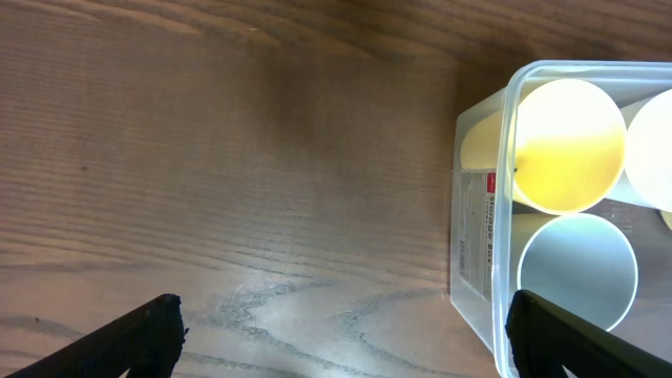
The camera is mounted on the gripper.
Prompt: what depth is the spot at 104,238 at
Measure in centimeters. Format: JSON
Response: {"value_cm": 25.9}

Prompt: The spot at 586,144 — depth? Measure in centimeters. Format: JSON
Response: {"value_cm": 21.4}

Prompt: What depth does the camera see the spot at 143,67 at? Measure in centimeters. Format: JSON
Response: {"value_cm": 25.6}

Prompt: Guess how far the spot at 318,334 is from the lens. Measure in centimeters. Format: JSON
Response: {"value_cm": 27.8}

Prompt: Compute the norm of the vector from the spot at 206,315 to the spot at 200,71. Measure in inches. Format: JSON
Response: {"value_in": 7.5}

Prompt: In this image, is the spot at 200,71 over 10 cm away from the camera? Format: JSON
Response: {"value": true}

